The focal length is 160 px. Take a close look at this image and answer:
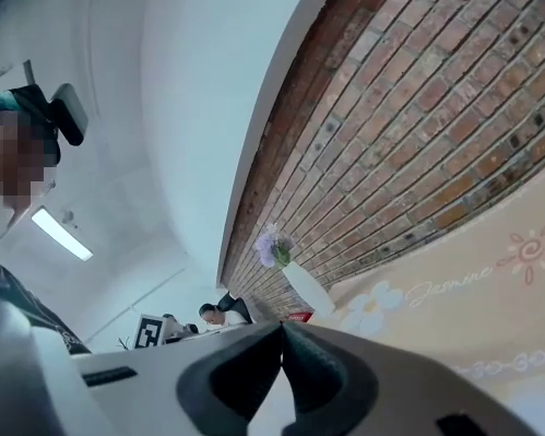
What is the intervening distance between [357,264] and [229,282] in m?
2.222

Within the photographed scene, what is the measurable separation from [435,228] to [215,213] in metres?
1.217

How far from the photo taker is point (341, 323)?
0.359 m

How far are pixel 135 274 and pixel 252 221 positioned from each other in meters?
3.118

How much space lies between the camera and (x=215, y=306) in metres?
1.634

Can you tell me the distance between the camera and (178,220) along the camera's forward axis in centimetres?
221.5

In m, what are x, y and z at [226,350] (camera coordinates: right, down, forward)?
(-0.023, 0.061, 0.062)

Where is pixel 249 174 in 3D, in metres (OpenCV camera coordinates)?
(-0.131, -0.251, 0.942)

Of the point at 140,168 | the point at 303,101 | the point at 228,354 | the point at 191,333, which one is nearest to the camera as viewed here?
the point at 228,354

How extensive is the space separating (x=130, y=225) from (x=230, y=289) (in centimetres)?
216.7

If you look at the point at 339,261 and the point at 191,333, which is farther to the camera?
the point at 339,261

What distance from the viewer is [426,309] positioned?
0.187 metres

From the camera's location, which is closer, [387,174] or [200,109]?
[387,174]

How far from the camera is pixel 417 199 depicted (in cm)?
41.7

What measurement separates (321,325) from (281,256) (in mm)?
255

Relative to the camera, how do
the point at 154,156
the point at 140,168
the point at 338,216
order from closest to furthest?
the point at 338,216, the point at 154,156, the point at 140,168

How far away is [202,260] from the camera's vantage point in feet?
7.677

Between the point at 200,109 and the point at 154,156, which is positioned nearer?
the point at 200,109

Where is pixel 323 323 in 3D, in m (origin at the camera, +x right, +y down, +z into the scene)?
(0.156, 0.321, 0.424)

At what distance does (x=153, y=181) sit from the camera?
7.551ft

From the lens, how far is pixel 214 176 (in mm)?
942

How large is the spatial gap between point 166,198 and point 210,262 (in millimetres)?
1095

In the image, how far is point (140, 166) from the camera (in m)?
1.948
